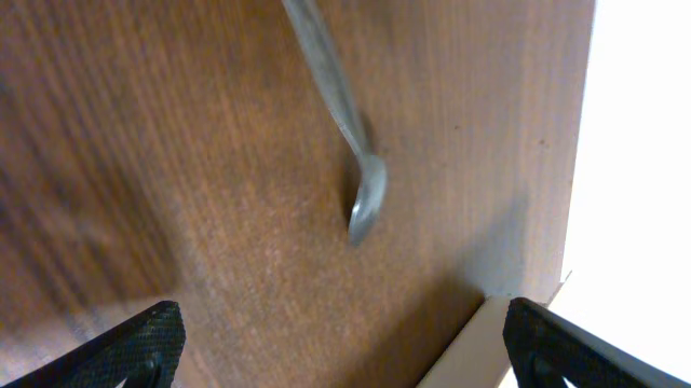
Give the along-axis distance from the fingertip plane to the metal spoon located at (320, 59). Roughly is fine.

About 6 centimetres along the axis.

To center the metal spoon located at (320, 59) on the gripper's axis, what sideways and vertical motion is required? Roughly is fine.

It's 1 centimetre to the left and 6 centimetres up in the gripper's frame.

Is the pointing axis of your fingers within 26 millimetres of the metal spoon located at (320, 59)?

No.

